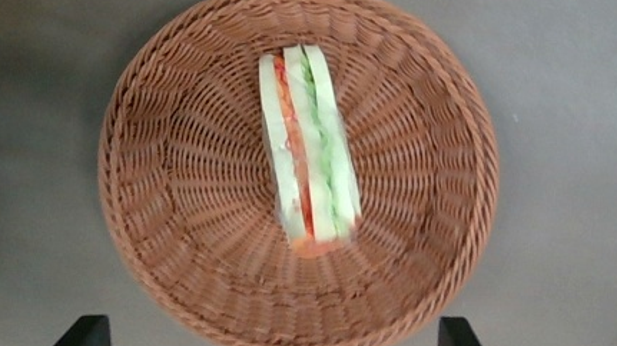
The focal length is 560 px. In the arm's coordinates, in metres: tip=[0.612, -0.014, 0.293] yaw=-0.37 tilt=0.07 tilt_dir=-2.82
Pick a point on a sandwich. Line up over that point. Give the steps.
Sandwich: at (309, 150)
Spot straight below the gripper: (317, 159)
Error right in the picture ≈ -0.005 m
Error up in the picture ≈ 0.005 m
Picture right, in the arm's axes = (cos(yaw), sin(yaw)) = (cos(-0.37), sin(-0.37)) = (0.932, -0.362)
Picture up, in the arm's axes = (-sin(yaw), cos(yaw)) = (0.362, 0.932)
Move = error right * picture right + error up * picture up = -0.005 * (0.932, -0.362) + 0.005 * (0.362, 0.932) = (-0.003, 0.006) m
Goal = tip + move = (0.612, -0.014) + (-0.003, 0.006) = (0.609, -0.008) m
Distance to move = sqrt((-0.003)^2 + 0.006^2) = 0.007 m
Lined up already (within 0.02 m)? 0.007 < 0.02, so yes
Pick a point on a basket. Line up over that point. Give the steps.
Basket: at (145, 223)
Spot straight below the gripper: (317, 159)
Error right in the picture ≈ -0.141 m
Error up in the picture ≈ -0.066 m
Picture right, in the arm's axes = (cos(yaw), sin(yaw)) = (cos(-0.37), sin(-0.37)) = (0.932, -0.362)
Picture up, in the arm's axes = (-sin(yaw), cos(yaw)) = (0.362, 0.932)
Move = error right * picture right + error up * picture up = -0.141 * (0.932, -0.362) + (-0.066) * (0.362, 0.932) = (-0.155, -0.010) m
Goal = tip + move = (0.612, -0.014) + (-0.155, -0.010) = (0.457, -0.024) m
Distance to move = sqrt((-0.155)^2 + (-0.010)^2) = 0.155 m
Lined up already (within 0.02 m)? 0.155 >= 0.02, so no
